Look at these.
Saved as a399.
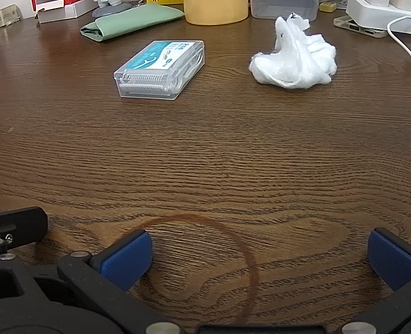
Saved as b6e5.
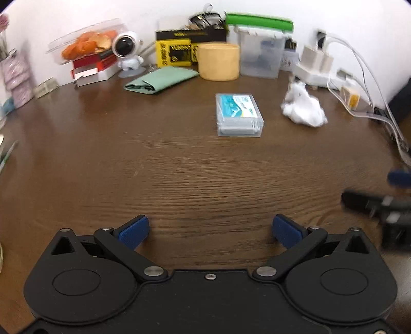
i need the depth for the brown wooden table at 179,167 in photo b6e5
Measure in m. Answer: 0.192 meters.
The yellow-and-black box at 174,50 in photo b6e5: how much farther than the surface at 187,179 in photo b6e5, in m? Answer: 0.238 meters.
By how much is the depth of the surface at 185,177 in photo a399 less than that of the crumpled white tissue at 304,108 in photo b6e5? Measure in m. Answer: 0.056 meters.
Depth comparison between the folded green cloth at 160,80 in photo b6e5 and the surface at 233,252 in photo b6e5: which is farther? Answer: The folded green cloth at 160,80 in photo b6e5.
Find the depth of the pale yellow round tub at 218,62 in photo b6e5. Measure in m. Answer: 0.337 meters.
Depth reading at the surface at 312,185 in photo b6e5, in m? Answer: 0.174 meters.
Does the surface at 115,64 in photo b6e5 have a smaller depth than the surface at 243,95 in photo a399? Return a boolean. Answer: False
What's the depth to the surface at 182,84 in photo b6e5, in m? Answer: 0.352 meters.
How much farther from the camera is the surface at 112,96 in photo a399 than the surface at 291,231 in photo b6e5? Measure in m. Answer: 0.174 meters.
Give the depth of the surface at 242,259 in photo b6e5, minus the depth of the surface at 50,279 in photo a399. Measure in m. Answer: 0.048 meters.
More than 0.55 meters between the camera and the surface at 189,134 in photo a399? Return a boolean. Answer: False
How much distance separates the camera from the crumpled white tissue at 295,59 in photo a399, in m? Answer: 0.250 meters.
